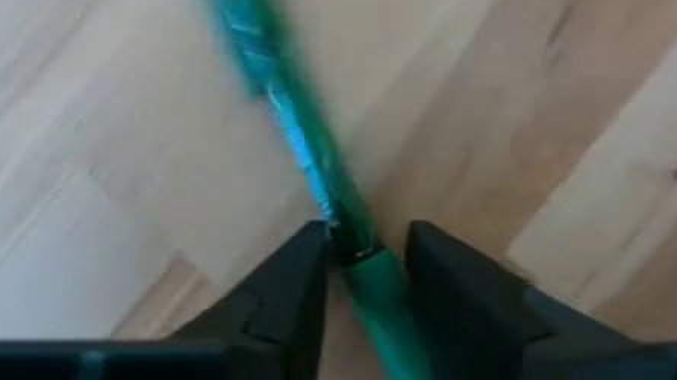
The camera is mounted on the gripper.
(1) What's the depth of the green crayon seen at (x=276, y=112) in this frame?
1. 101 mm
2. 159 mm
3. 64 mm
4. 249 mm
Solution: 1. 101 mm
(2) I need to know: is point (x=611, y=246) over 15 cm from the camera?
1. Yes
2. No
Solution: 2. No
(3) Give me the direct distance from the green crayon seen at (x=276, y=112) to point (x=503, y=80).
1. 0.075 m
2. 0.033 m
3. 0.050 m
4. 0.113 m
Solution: 3. 0.050 m
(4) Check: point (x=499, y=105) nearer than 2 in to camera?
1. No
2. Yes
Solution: 1. No
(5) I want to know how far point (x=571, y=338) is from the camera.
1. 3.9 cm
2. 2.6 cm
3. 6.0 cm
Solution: 3. 6.0 cm
